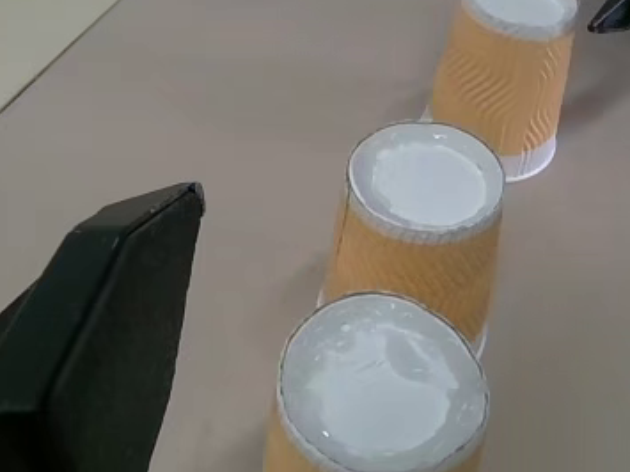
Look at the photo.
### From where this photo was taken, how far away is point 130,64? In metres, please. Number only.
0.380

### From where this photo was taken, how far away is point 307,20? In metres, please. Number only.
0.412

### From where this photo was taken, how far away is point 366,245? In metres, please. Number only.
0.214

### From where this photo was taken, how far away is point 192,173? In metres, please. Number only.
0.328

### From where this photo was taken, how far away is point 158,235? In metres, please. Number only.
0.087

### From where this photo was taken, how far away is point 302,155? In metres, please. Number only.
0.338

